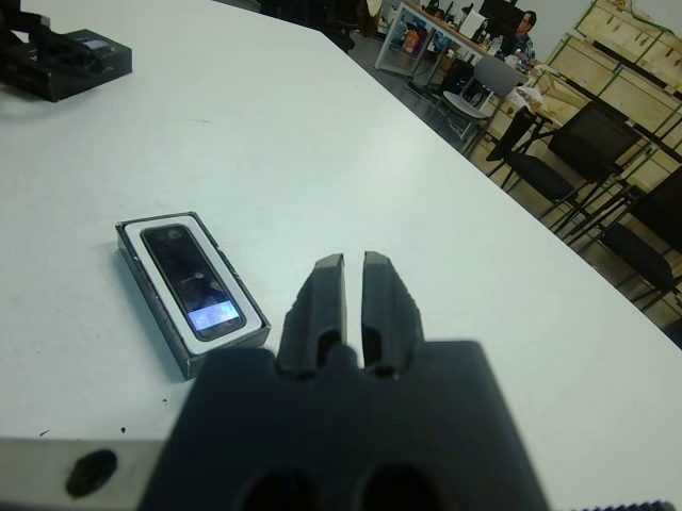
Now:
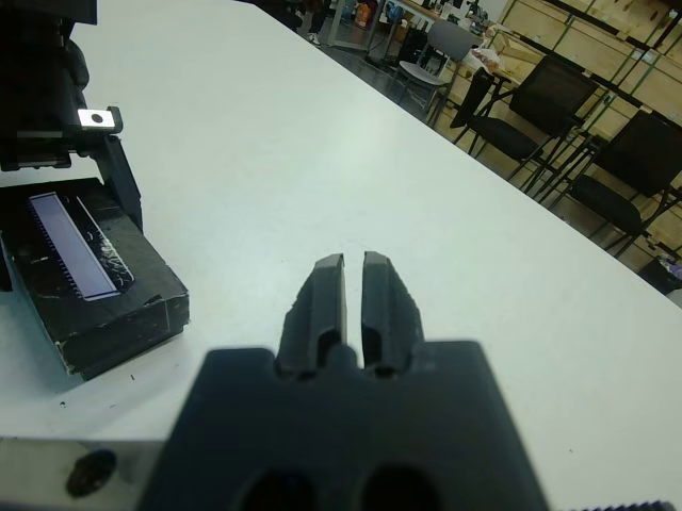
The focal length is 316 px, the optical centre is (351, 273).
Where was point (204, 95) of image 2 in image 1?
[279, 125]
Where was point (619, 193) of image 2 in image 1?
[652, 246]
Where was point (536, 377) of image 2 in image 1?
[576, 442]
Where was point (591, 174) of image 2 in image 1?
[626, 223]
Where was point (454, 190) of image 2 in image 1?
[501, 238]
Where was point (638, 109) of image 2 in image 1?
[680, 164]
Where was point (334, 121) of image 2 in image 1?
[391, 159]
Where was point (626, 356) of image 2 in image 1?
[658, 428]
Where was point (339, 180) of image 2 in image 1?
[396, 220]
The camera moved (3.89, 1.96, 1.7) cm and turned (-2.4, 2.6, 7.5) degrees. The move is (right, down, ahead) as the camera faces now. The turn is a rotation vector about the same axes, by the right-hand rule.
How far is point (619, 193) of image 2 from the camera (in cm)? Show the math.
In image 1: (652, 246)
Lens distortion: small
Corrected for the turn = (652, 246) rotated by (2.4, -2.6, -7.5) degrees = (621, 197)
Disparity in y = 197 - 193 = 4 px, too small to triangulate
Estimated depth: about 192.2 cm
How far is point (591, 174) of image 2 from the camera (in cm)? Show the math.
In image 1: (626, 223)
Lens distortion: small
Corrected for the turn = (626, 223) rotated by (2.4, -2.6, -7.5) degrees = (595, 178)
Disparity in x = 595 - 591 = 4 px, too small to triangulate
Estimated depth: about 200.4 cm
